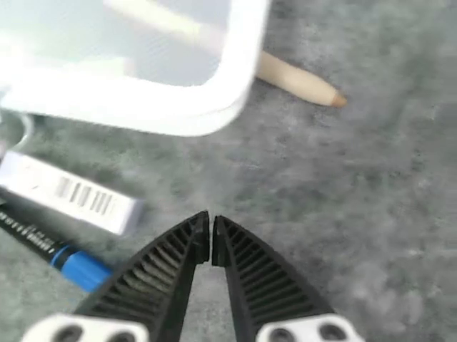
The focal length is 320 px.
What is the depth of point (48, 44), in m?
0.156
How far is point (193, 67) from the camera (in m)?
0.145
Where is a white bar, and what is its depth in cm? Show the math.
Position in the image: (72, 194)
Endpoints: (61, 212), (76, 175)
Span in pixels = sqrt((76 - 61)^2 + (212 - 175)^2) = 40 px
Actual span: about 1.7 cm
Distance = focal length * actual span / span in pixels = 320 * 1.7 / 40 = 13.6 cm
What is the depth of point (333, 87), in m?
0.133
